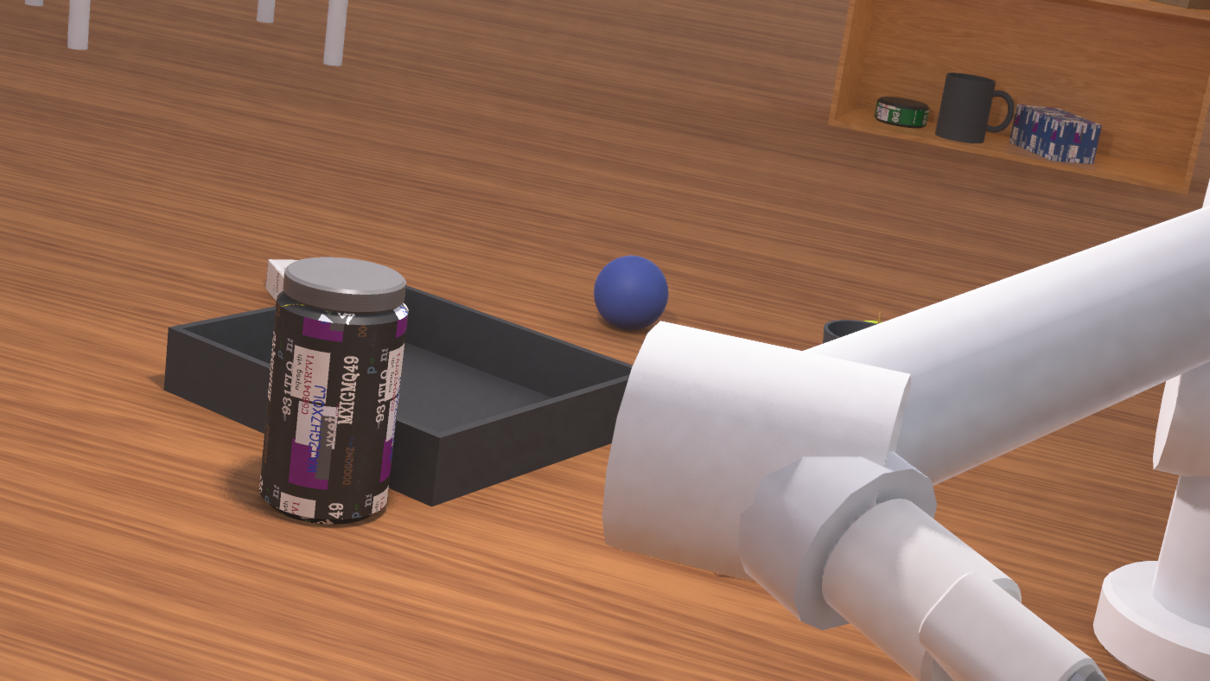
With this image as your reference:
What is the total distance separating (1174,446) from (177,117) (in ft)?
4.920

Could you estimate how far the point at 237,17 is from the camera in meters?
3.077

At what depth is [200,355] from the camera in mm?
1280

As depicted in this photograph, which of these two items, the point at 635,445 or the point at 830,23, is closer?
the point at 635,445

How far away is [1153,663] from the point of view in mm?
1064

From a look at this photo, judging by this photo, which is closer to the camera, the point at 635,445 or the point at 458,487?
the point at 635,445

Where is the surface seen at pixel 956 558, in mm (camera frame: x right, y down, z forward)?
(139, 86, 717)

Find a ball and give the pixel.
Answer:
(631,293)

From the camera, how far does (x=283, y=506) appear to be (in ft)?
3.669

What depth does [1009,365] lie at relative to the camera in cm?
85.3

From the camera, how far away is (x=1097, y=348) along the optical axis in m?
0.892

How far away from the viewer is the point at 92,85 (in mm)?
2339

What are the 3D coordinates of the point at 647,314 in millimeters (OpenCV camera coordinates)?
(38, -23, 1590)

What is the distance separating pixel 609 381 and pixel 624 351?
0.241 meters

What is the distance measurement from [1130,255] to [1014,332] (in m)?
0.119

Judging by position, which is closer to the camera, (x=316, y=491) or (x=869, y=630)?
(x=869, y=630)

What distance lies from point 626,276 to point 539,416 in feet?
1.182

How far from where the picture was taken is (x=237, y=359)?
125.8 centimetres

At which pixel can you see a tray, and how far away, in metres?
[435,392], 1.377 metres
